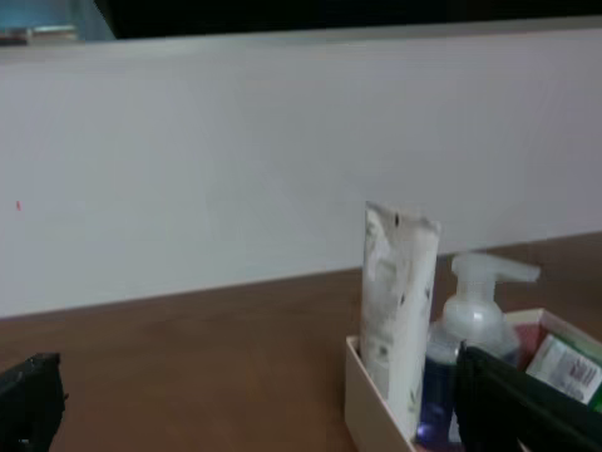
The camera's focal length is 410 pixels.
The lateral move that lines the hand up with the bottle is 170 mm right.
The gap between the jaw tips and the white tube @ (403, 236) is about 215 mm.
Along the gripper's pointing direction, the bottle lies ahead of the fingertips by 173 mm.
